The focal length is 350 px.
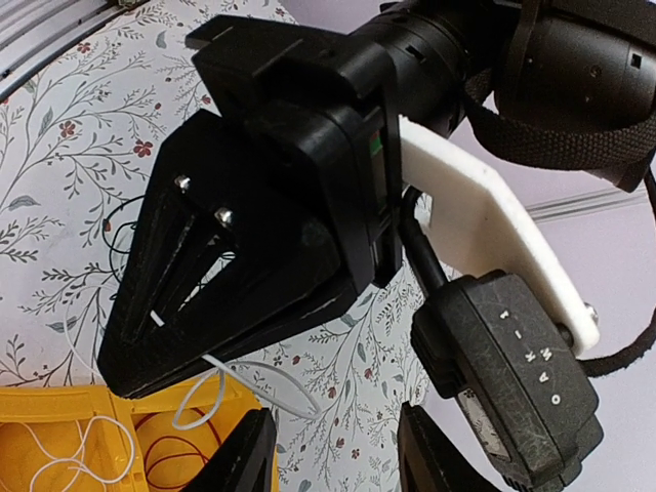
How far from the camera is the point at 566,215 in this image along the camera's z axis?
2.052ft

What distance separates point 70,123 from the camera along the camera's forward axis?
0.783 ft

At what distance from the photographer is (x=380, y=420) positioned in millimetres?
472

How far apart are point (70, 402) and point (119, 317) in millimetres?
176

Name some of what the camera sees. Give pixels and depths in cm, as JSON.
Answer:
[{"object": "black webbing strap", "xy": [559, 138], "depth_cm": 9.1}, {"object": "black module", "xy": [513, 384], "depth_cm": 5.6}, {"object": "white bracket", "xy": [482, 210], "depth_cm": 7.7}]

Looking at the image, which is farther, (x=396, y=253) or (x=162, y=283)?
(x=396, y=253)

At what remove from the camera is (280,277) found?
7.6 cm

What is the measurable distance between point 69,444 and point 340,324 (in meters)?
0.339

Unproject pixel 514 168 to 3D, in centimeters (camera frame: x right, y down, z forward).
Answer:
(37.5, -15.2, 63.2)

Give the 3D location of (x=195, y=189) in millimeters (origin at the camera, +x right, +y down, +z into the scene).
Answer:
(-36, -15, 88)

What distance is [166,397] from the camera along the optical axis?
9.22 inches

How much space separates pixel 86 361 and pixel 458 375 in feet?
0.923

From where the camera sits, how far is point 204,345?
0.082m

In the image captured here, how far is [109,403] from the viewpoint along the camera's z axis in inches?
7.78

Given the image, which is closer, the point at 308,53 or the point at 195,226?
the point at 308,53

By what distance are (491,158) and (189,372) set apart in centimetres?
68.5

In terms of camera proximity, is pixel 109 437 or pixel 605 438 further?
pixel 605 438

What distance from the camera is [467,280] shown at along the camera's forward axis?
0.227 ft
